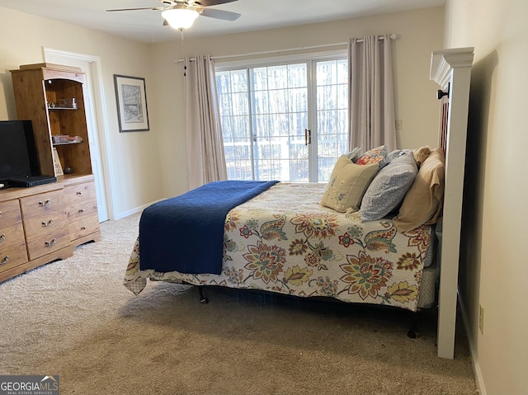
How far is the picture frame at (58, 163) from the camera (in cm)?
415.2
